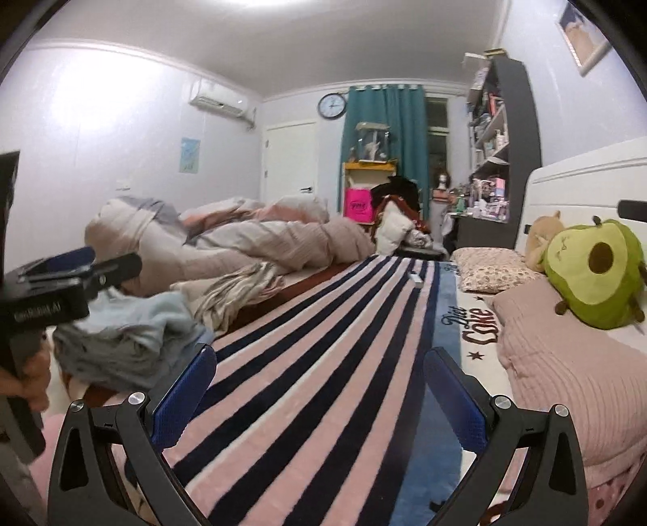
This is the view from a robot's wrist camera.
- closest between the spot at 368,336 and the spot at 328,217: the spot at 368,336
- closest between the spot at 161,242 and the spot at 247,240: the spot at 161,242
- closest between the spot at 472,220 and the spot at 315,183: the spot at 472,220
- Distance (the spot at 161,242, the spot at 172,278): 4.5 inches
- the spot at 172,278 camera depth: 24.7 inches
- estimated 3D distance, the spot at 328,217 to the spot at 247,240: 18.7 inches
